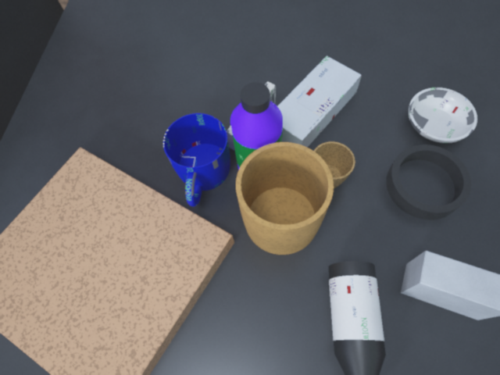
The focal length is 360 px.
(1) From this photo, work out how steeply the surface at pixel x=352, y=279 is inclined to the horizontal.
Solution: 12 deg
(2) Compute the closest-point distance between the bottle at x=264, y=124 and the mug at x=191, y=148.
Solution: 0.7 centimetres
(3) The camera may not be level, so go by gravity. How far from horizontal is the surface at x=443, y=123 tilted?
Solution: 0 deg
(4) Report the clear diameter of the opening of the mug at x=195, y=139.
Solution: 7.4 centimetres
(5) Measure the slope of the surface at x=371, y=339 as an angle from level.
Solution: 18 deg
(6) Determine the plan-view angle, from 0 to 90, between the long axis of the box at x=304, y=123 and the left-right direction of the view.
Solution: 50 deg
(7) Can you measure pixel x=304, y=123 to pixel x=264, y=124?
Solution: 10.8 centimetres
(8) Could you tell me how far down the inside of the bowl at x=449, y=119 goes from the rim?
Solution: 2.0 centimetres
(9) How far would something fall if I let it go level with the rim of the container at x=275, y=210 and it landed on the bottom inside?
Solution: 9.7 centimetres
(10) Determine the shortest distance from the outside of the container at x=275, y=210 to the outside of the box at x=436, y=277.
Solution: 10.6 centimetres
